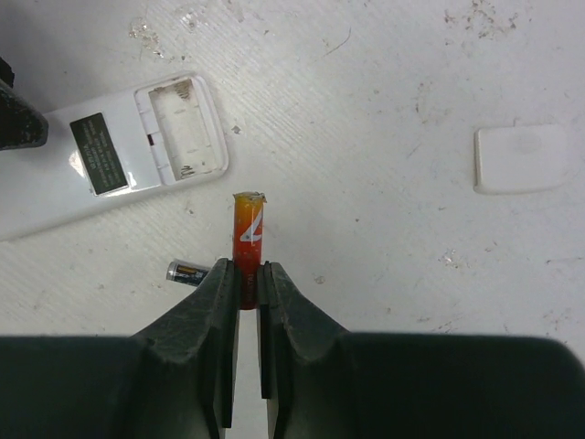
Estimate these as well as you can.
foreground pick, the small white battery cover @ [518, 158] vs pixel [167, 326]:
Pixel [167, 326].
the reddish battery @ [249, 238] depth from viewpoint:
138 millimeters.
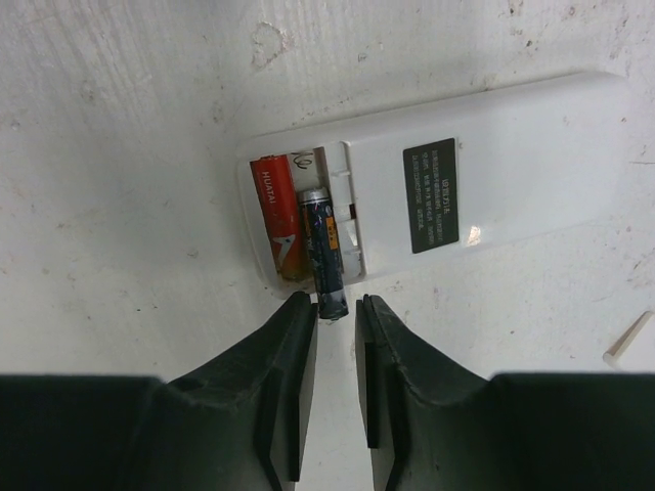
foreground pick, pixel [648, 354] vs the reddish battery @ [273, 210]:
The reddish battery @ [273, 210].
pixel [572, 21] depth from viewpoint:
142 millimeters.
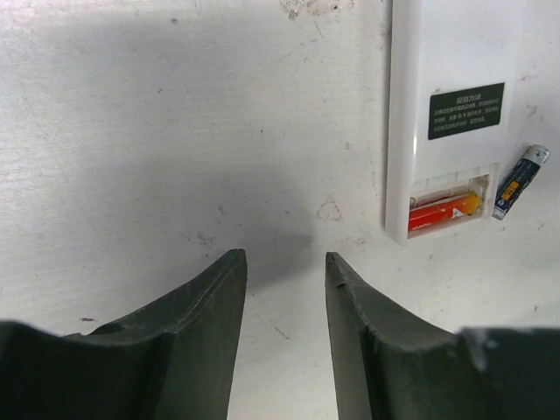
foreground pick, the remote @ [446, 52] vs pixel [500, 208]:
The remote @ [446, 52].
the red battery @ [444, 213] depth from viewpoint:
169 millimeters.
